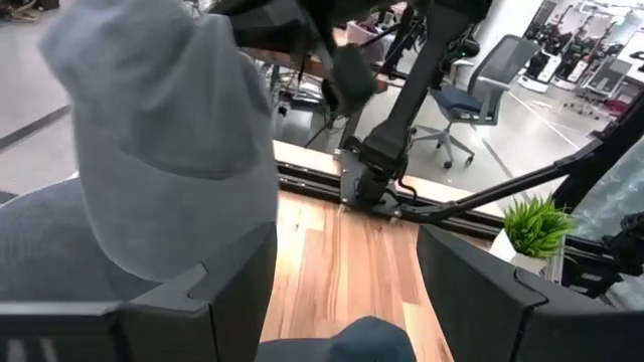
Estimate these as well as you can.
> Aligning with the grey cap at (161, 131). Lateral correction? Vertical correction?
Left 0.11 m, up 0.02 m
> Along the approach direction, how far is the grey cap at (161, 131) past the fingertips?
~0.11 m
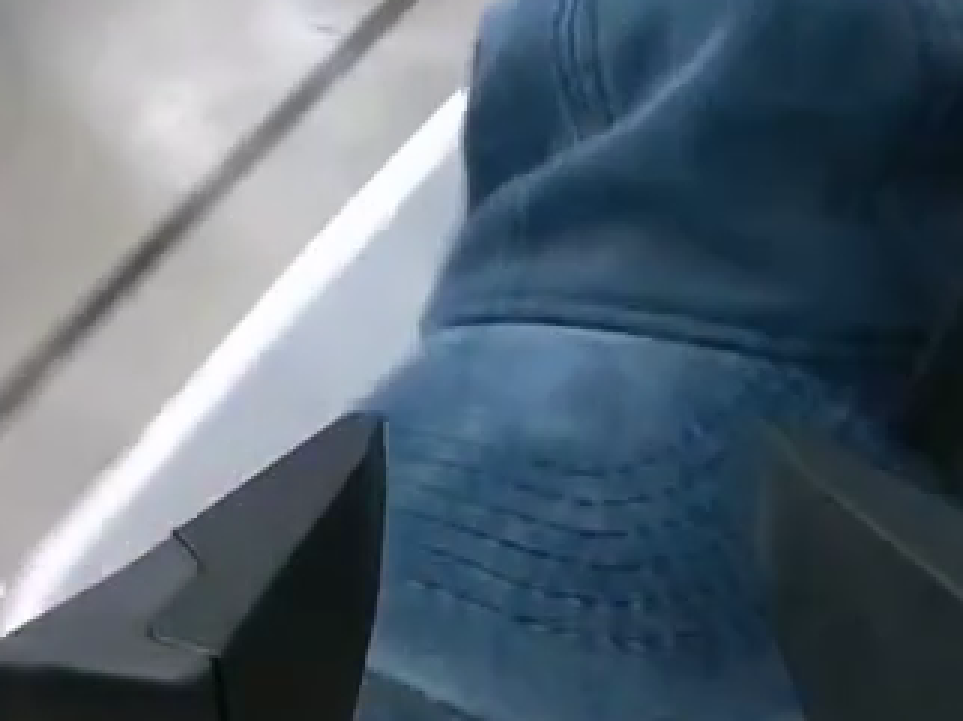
> Along the approach direction, how far is the stitched brim at (572, 560) past the fingertips?
~0.03 m
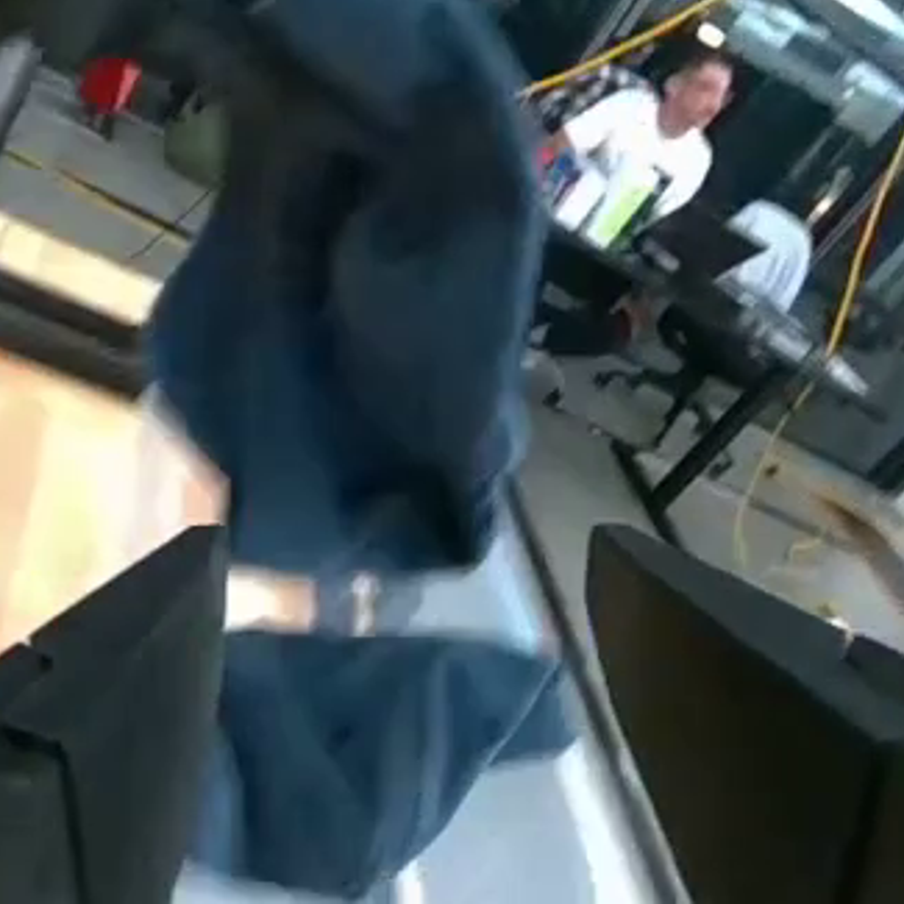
> Along the approach direction, how far is the hanging blue cap at (362, 293) past the fingertips?
~0.16 m
